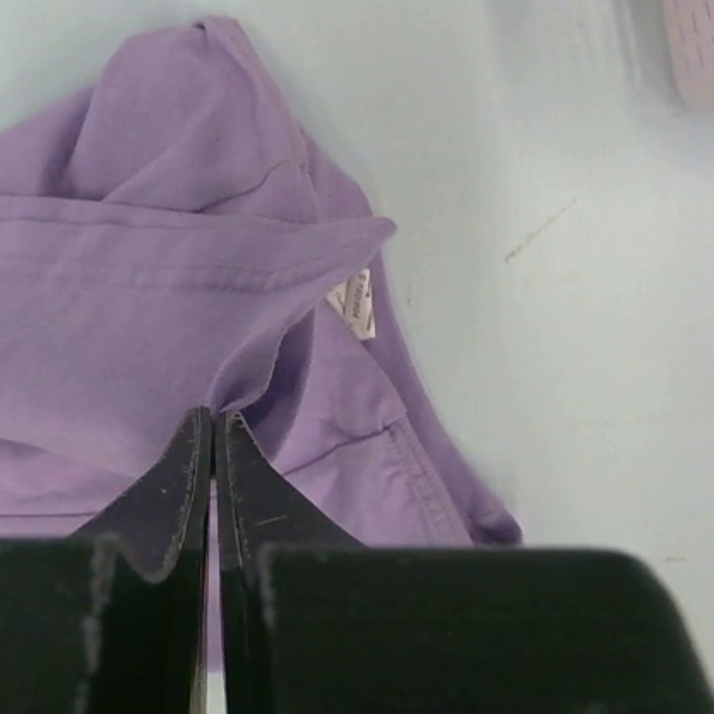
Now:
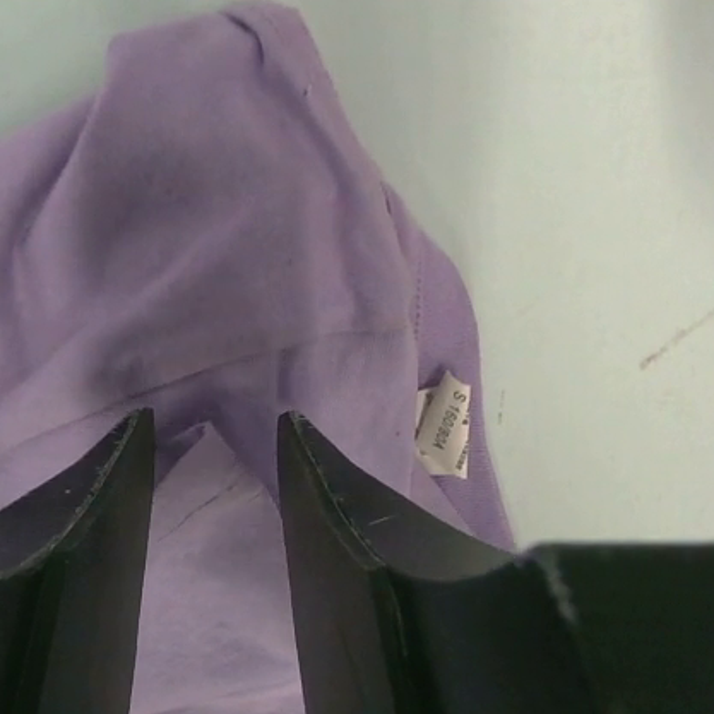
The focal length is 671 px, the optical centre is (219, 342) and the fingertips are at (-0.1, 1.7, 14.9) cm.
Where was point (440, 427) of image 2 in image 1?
[355, 301]
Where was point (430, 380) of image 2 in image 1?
[340, 263]
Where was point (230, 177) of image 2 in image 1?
[192, 116]
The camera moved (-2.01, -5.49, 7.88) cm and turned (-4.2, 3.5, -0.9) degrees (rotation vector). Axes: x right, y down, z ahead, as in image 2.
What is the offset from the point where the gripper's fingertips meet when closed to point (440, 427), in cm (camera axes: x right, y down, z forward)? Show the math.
Same point in image 1: (355, 301)
Lens distortion: small
With the camera's turn undone = (355, 301) rotated by (4.2, -3.5, 0.9) degrees = (315, 254)
Parallax in y = 254 - 427 = -173 px
Pixels from centre = 254 - 342 = -88 px
Depth = (focal length * move down - pixels from centre * move ahead) / parallax = (671 * (-5.49) - (-88) * 7.88) / (-173) = (-3683.79 - (-693.44)) / (-173) = -2990.35 / (-173) = 17.3 cm
Right of the camera = (x - centre x) * depth / focal length = (440 - 219) * 17.3 / 671 = 5.7 cm
Down from the camera = (y - centre y) * depth / focal length = (427 - 342) * 17.3 / 671 = 2.2 cm
From the fingertips = (right, down, depth) - fingertips = (5.7, 2.2, 17.3) - (-0.1, 1.7, 14.9) = (5.8, 0.5, 2.4) cm
Is that point where the fingertips would close? no
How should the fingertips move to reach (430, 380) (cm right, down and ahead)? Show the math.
Same point in image 1: (340, 263)
Lens distortion: small
With the camera's turn undone = (340, 263) rotated by (4.2, -3.5, 0.9) degrees = (301, 215)
Parallax in y = 215 - 380 = -165 px
Pixels from centre = 215 - 342 = -127 px
Depth = (focal length * move down - pixels from centre * move ahead) / parallax = (671 * (-5.49) - (-127) * 7.88) / (-165) = (-3683.79 - (-1000.76)) / (-165) = -2683.03 / (-165) = 16.3 cm
Right of the camera = (x - centre x) * depth / focal length = (430 - 219) * 16.3 / 671 = 5.1 cm
Down from the camera = (y - centre y) * depth / focal length = (380 - 342) * 16.3 / 671 = 0.9 cm
From the fingertips = (right, down, depth) - fingertips = (5.1, 0.9, 16.3) - (-0.1, 1.7, 14.9) = (5.2, -0.8, 1.4) cm
Is that point where the fingertips would close? no
